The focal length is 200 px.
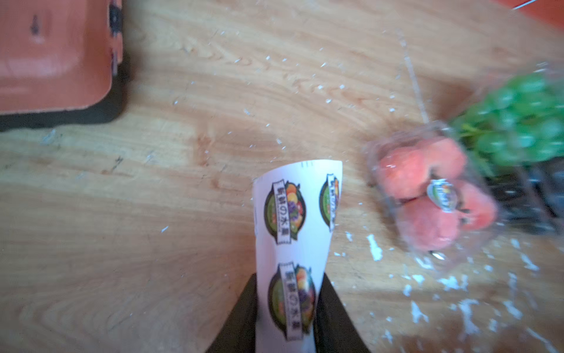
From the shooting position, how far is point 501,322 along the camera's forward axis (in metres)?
0.171

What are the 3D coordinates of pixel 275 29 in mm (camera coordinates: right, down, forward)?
(-12, -154, 230)

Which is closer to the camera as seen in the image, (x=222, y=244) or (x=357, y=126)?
(x=222, y=244)

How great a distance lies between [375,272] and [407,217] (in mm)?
49

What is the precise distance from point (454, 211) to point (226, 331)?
0.556 feet

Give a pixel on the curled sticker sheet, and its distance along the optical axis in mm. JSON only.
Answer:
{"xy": [293, 220], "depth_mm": 71}

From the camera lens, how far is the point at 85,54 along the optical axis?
0.112 meters

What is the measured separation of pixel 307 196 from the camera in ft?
0.236

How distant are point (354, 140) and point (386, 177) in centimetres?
5.4

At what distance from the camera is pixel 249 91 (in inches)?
7.64

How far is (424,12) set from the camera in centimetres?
32.1

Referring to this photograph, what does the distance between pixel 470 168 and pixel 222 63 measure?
24.9 centimetres

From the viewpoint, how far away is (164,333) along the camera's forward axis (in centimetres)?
12.1

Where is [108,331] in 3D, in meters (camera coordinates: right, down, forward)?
(-0.104, 0.088, 0.116)

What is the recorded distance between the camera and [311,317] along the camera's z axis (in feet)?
0.230

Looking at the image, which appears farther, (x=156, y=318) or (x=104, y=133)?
(x=104, y=133)

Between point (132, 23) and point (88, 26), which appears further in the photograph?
point (132, 23)

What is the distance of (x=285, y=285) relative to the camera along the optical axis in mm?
70
